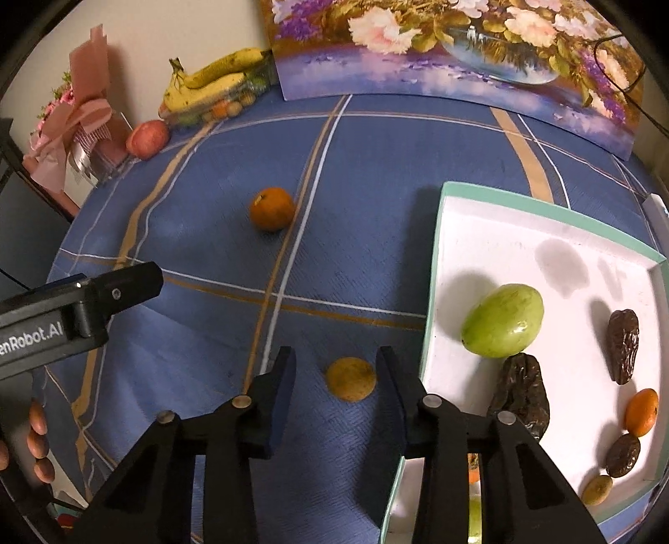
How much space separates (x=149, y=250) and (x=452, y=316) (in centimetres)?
29.0

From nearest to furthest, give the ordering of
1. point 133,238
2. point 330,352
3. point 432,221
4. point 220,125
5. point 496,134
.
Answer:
point 330,352, point 432,221, point 496,134, point 133,238, point 220,125

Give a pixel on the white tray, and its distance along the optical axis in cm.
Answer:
(435, 268), 13.1 cm

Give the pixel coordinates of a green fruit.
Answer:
[503,320]

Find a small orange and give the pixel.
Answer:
[642, 412]

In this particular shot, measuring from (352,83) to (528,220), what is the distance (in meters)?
0.278

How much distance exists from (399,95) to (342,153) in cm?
15.6

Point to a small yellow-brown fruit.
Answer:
(350, 379)

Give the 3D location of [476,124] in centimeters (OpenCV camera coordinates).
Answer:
(16.0, -18.1, 21.1)

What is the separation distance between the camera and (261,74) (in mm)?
297

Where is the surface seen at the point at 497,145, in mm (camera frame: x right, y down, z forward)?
(167, -144, 191)

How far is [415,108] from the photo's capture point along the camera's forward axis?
23.9 cm

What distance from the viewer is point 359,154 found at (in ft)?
0.700

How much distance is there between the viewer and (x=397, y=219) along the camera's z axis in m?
0.179

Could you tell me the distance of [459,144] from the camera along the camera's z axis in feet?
0.651

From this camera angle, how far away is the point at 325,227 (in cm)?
18.8

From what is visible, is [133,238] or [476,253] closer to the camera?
[476,253]

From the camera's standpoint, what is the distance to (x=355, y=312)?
15.9 centimetres

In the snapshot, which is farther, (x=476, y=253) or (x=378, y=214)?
(x=378, y=214)

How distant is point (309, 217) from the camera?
0.195 m

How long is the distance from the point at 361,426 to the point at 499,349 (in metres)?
0.087
